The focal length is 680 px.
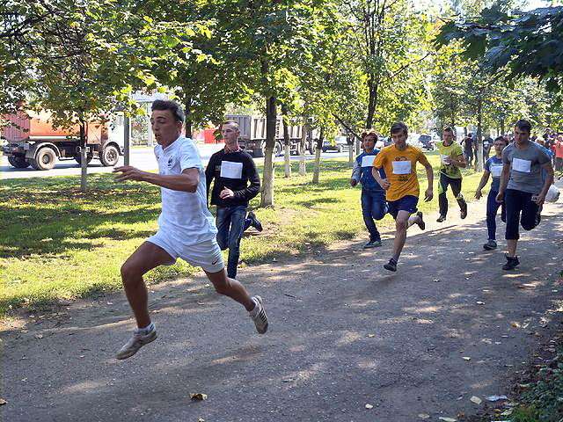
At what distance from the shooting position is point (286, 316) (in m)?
6.70

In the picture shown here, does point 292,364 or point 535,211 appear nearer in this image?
point 292,364

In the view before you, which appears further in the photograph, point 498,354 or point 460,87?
point 460,87

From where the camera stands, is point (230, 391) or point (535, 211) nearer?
point (230, 391)

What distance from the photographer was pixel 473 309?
695 centimetres

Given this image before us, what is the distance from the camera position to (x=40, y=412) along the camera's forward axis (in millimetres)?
4254

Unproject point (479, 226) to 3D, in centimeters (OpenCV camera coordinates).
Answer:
(391, 30, 1335)

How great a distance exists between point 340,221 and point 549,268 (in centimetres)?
517

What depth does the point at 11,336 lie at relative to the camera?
6.09m

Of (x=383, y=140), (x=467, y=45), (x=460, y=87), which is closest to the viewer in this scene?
(x=467, y=45)

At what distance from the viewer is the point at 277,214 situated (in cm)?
1408

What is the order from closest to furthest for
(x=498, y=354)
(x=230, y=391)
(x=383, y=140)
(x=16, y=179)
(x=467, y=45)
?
(x=230, y=391)
(x=498, y=354)
(x=467, y=45)
(x=16, y=179)
(x=383, y=140)

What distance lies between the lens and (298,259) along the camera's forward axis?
393 inches

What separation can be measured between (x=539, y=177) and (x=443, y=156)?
150 inches

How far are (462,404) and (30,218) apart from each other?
1066 centimetres

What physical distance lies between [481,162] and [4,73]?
26952 millimetres

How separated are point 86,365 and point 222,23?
8613 millimetres

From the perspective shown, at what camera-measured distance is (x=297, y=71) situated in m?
14.7

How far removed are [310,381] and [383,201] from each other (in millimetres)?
6142

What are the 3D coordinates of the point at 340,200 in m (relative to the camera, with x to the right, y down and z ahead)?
(1.52, -0.26, 17.39)

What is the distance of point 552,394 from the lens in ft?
14.2

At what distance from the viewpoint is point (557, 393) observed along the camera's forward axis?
14.2ft

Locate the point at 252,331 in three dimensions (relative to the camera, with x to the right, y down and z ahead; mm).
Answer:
(-257, 1089, 6102)
